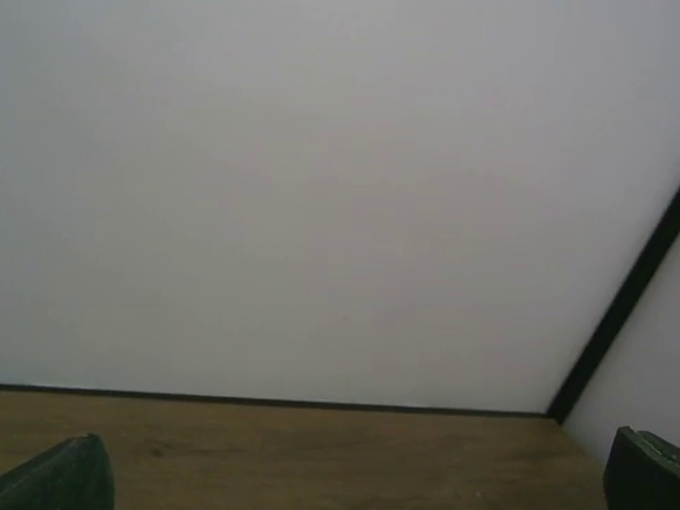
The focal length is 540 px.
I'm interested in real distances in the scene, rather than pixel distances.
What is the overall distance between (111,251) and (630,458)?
0.633 meters

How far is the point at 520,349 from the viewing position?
0.954 meters

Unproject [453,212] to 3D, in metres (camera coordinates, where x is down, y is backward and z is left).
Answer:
(-0.060, -0.772, -0.162)

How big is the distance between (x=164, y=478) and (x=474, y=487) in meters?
0.423

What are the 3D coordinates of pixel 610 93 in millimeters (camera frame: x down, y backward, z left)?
(-231, -767, -387)

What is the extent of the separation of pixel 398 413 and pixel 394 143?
1.404 feet

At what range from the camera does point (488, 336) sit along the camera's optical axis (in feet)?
2.984

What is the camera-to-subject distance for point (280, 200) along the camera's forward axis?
67.6cm

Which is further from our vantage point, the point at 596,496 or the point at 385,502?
the point at 596,496

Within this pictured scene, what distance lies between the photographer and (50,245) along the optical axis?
1.999ft

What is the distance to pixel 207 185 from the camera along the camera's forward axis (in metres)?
0.637

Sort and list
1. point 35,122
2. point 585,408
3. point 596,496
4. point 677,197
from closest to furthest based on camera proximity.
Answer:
point 35,122, point 596,496, point 677,197, point 585,408

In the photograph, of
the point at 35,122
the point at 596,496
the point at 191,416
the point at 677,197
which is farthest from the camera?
the point at 677,197

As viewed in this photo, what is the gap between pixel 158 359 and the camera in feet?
2.353

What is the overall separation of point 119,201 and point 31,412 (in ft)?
0.844

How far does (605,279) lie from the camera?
0.945 m

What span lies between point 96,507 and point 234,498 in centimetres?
55.8

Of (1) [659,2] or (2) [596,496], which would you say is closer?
(1) [659,2]

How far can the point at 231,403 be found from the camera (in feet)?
2.448

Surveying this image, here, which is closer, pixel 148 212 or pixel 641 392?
pixel 148 212

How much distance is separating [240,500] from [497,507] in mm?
360

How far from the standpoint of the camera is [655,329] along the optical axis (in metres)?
0.921

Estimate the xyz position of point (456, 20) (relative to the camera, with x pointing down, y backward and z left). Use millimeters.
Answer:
(-279, -645, -138)
